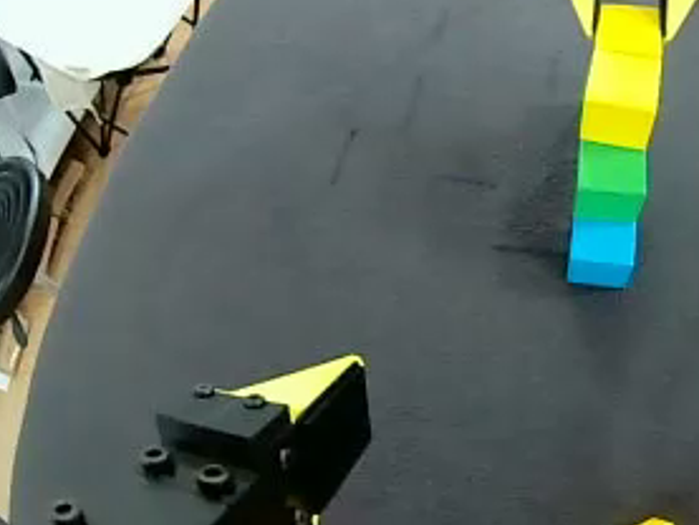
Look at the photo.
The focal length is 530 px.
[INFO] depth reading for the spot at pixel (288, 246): 12 in
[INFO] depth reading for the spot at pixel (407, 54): 13 in
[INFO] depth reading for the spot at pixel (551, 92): 12 in
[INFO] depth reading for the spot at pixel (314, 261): 12 in
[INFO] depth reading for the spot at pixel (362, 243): 12 in
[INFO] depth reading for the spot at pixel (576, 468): 9 in
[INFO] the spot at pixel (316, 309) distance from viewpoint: 11 in
